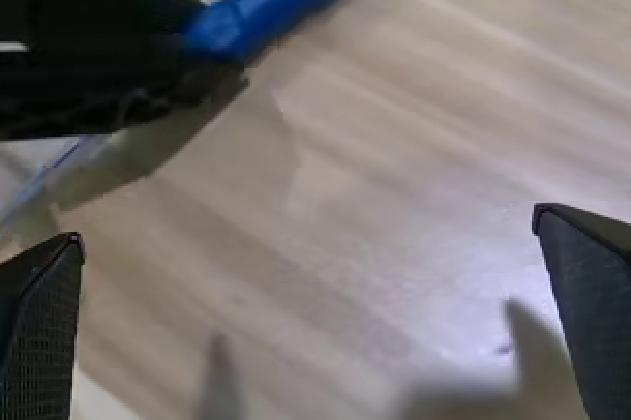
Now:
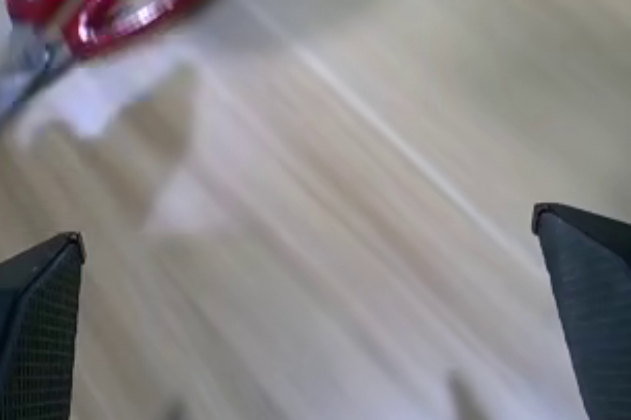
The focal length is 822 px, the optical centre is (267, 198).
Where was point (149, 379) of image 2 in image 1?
[96, 237]
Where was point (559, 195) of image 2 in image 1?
out of view
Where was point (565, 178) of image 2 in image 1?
out of view
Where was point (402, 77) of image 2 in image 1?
out of view
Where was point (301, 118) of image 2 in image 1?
out of view
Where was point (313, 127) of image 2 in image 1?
out of view
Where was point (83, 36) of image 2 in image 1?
out of view
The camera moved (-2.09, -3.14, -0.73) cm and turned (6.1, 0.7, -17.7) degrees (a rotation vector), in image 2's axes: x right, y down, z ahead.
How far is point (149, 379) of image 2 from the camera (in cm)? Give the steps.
Match in image 1: (96, 237)
Lens distortion: small
Without the rotation = (96, 237) rotated by (-6.1, -0.7, 17.7) degrees = (67, 268)
Parallax in y = 268 - 379 = -111 px
Pixels from centre = 268 - 198 = 70 px
Depth = (focal length * move down - pixels from centre * move ahead) / parallax = (822 * (-3.14) - 70 * (-0.73)) / (-111) = (-2581.08 - (-51.1)) / (-111) = -2529.98 / (-111) = 22.8 cm
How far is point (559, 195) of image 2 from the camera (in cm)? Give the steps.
Match in image 1: out of view, so can't triangulate
Estimated depth ≈ 23.3 cm
